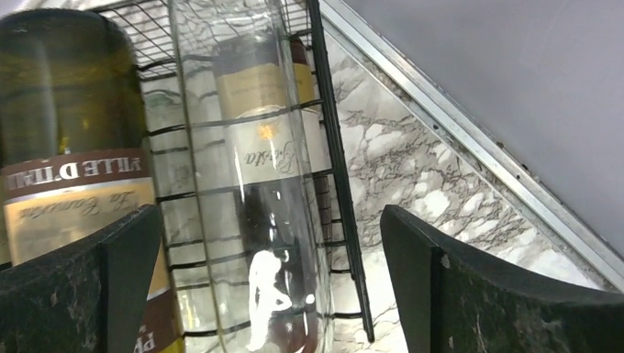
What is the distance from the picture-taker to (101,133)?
7.15 inches

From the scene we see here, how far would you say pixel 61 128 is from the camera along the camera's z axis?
17.2 centimetres

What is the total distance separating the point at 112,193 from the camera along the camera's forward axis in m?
0.180

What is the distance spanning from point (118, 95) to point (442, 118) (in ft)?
0.873

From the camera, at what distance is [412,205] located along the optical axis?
1.148 ft

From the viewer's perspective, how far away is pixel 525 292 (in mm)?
71

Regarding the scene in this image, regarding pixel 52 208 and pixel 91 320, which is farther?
pixel 52 208

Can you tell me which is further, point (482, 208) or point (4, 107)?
point (482, 208)

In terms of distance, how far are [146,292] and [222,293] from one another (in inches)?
3.35

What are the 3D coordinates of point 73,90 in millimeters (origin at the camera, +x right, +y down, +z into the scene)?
(-111, -40, 176)

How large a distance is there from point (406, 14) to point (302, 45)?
9.4cm

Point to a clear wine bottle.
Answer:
(262, 151)

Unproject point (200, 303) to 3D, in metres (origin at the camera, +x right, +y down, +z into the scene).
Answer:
(-0.099, 0.113, 0.350)

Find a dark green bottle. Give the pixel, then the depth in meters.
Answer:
[65,125], 0.173 meters

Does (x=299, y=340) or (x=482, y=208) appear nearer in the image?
(x=299, y=340)

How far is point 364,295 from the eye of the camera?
222 mm

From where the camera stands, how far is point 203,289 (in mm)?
350

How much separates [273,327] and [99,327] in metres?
0.117

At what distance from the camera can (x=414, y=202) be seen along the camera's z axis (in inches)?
13.77
